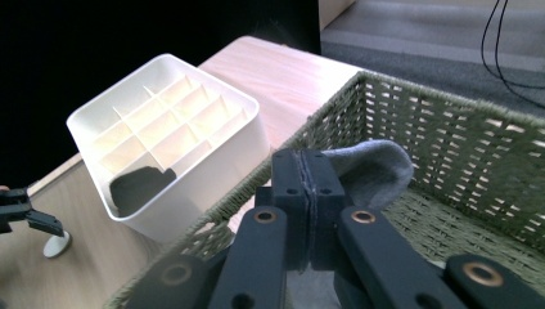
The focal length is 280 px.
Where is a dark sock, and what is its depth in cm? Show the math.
Position in the image: (138, 187)
Opposite edges: (134, 170), (149, 200)
Size in pixels = sqrt((149 - 134)^2 + (200 - 170)^2) = 34 px
Actual size: about 3.5 cm
Depth = focal length * actual size / size in pixels = 280 * 3.5 / 34 = 28.8 cm
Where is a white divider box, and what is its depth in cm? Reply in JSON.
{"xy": [169, 138], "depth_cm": 38.5}
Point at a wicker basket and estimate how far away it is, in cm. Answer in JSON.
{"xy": [450, 129], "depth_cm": 21.3}
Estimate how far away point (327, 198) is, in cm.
7.7
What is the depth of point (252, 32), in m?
1.53
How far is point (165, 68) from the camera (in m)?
0.50
